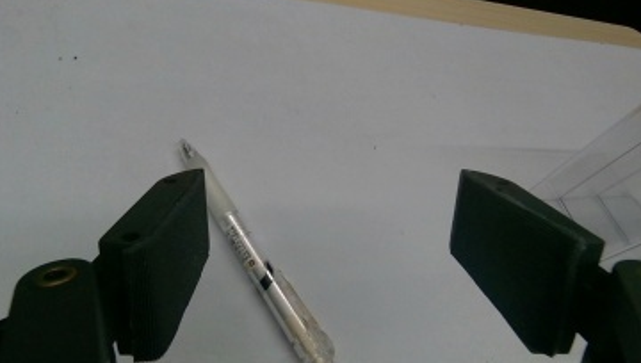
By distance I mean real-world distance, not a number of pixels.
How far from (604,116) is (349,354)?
14.10 inches

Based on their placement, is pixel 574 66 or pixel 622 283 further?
pixel 574 66

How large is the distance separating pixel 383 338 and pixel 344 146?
123mm

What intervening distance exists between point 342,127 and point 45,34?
0.200 metres

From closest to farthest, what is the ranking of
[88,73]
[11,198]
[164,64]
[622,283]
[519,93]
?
[622,283] → [11,198] → [88,73] → [164,64] → [519,93]

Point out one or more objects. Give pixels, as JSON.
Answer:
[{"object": "holder", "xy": [631, 184]}, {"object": "clear pen", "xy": [262, 273]}]

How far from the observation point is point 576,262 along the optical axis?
0.074 metres

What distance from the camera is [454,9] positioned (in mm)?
466

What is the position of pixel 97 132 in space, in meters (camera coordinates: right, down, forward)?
(-0.124, -0.027, 0.209)

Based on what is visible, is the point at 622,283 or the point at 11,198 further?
the point at 11,198

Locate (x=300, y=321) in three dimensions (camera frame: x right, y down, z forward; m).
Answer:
(-0.010, 0.064, 0.176)

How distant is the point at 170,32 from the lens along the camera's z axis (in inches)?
10.71

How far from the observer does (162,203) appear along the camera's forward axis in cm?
8.4

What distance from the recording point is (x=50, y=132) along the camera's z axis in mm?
201

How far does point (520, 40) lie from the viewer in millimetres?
426

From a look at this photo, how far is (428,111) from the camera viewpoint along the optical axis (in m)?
0.308

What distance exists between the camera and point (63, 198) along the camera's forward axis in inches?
7.21

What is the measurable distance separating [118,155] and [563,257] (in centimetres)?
20.6
